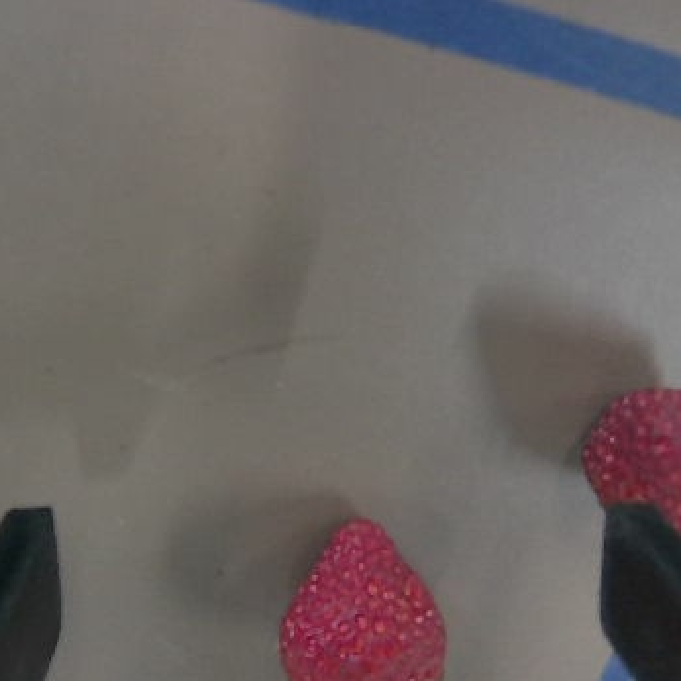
Prompt: Can you confirm the jaws are lined up with the strawberry at (x=360, y=627) to within 1.9 in?
Response: Yes.

Prompt: please estimate depth for the strawberry at (x=360, y=627)
Response: About 6.6 in.

